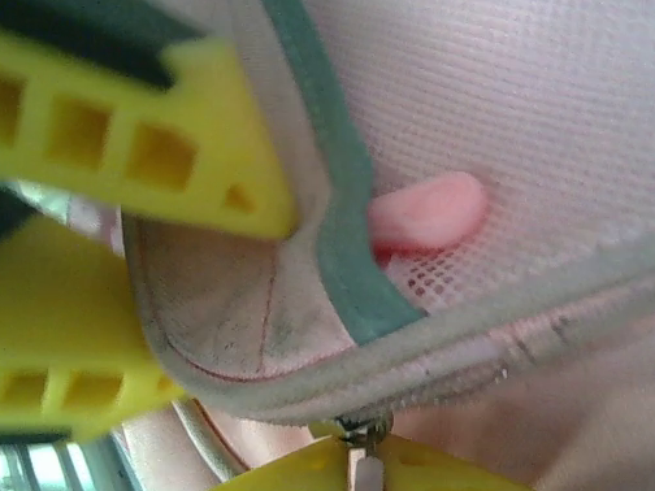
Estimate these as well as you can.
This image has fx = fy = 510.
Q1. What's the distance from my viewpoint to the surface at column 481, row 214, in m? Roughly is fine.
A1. 0.07

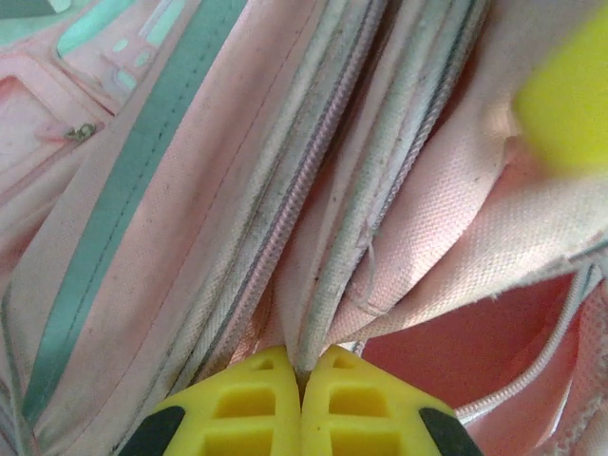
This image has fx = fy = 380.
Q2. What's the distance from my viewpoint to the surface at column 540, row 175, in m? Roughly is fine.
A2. 0.07

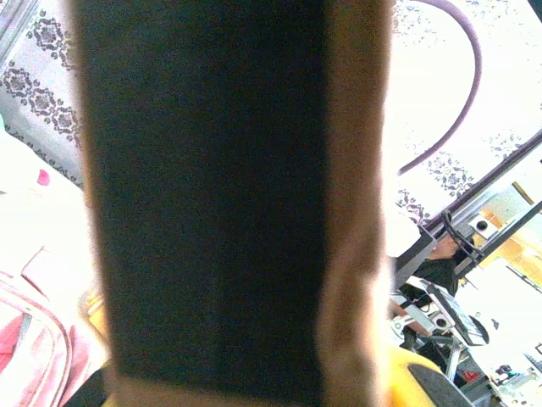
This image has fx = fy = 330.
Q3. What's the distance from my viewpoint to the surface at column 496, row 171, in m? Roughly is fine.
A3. 0.80

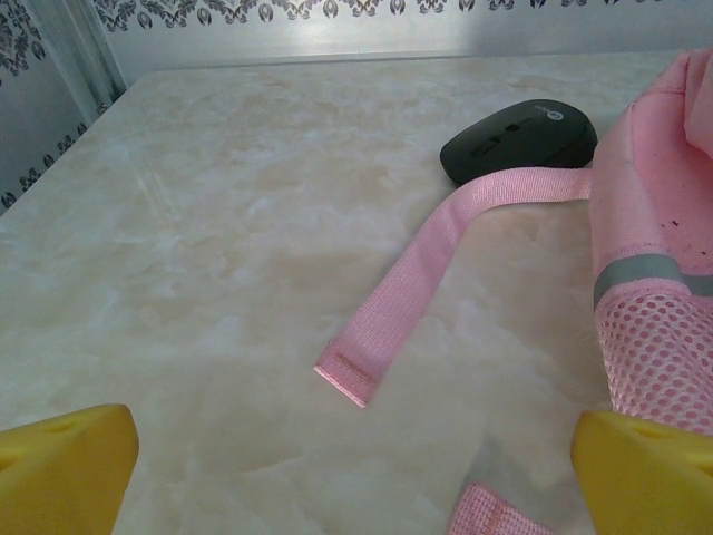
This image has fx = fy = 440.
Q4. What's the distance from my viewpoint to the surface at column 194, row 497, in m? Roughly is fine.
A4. 0.15

